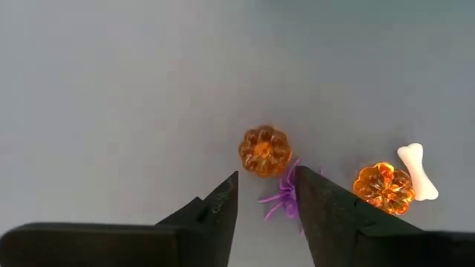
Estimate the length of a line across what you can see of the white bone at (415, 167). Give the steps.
Real size ≈ 2.5 cm
Edge pixels: (408, 145), (427, 199)
Apparent size = √((427 - 408)² + (199 - 145)²) = 57 px
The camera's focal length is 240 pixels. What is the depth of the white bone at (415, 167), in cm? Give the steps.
Distance = focal length × real size / apparent size = 240 × 2.5 / 57 = 10.5 cm
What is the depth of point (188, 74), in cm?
11.9
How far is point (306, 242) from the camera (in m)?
0.118
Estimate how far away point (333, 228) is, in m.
0.069
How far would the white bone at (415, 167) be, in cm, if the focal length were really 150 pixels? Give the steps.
Distance = focal length × real size / apparent size = 150 × 2.5 / 57 = 6.6 cm
